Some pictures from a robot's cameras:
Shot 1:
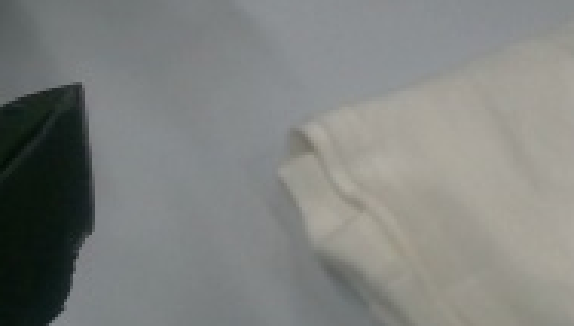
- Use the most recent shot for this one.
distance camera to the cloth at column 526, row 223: 22.1 cm
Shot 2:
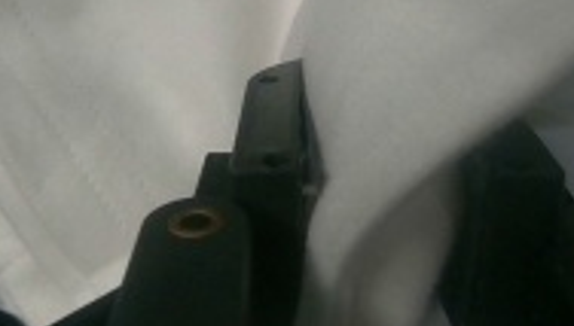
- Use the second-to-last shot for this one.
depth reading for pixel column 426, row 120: 24.0 cm
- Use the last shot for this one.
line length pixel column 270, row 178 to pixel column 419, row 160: 1.7 cm
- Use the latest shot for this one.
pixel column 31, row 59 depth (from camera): 9.3 cm
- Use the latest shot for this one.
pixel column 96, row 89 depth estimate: 9.1 cm
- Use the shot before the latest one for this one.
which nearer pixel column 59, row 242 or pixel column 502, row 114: pixel column 59, row 242
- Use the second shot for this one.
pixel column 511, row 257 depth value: 7.6 cm
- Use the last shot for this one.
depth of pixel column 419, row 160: 7.5 cm
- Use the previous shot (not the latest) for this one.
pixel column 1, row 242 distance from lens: 7.0 cm
